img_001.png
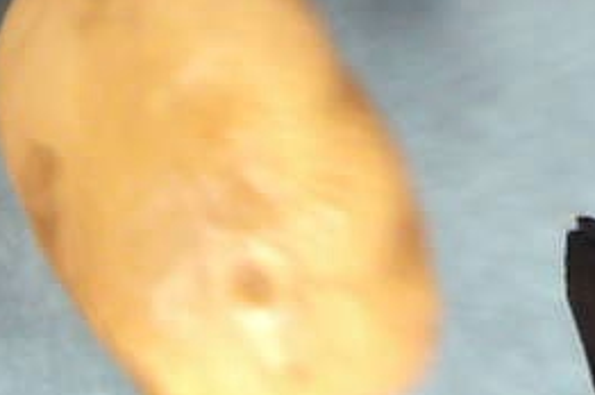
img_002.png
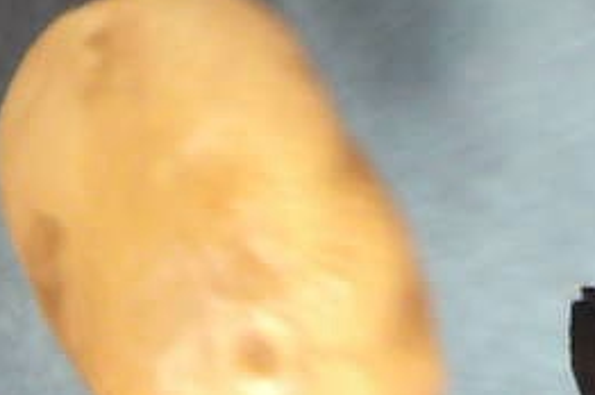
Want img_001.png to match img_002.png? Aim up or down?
Up
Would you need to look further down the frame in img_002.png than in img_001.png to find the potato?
Yes
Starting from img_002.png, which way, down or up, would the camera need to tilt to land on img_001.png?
Down
